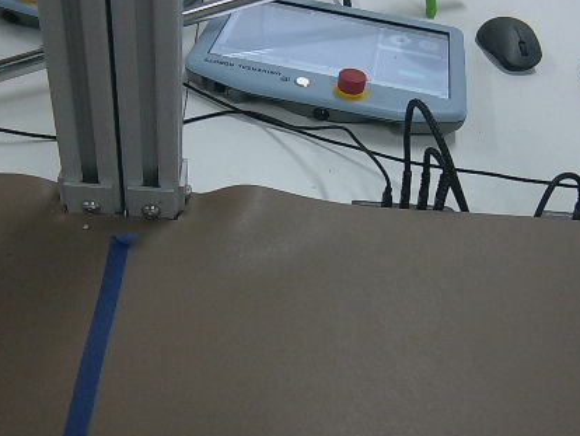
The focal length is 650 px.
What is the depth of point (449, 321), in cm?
37.0
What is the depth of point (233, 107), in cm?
66.9
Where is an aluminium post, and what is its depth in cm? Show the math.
Position in the image: (115, 39)
Edge pixels: (43, 53), (181, 48)
Size in pixels = sqrt((181 - 43)**2 + (53 - 48)**2) = 138 px
True size ~ 6.4 cm
Depth = focal length * true size / size in pixels = 650 * 6.4 / 138 = 30.1 cm
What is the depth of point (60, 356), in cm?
31.1
